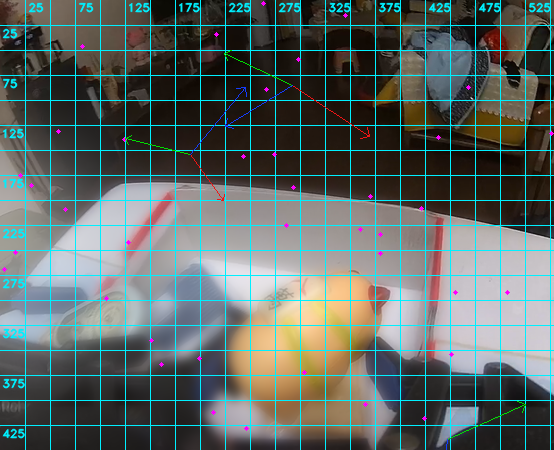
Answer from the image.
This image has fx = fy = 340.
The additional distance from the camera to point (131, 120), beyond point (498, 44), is 1.18 m.
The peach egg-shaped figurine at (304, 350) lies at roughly 0.11 m from the camera.
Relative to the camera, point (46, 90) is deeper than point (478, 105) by 0.30 m.
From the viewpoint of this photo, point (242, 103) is 2.67 m away.
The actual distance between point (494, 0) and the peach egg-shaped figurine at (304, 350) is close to 2.83 m.
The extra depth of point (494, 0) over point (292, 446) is 1.69 m.
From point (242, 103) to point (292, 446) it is 2.82 m.
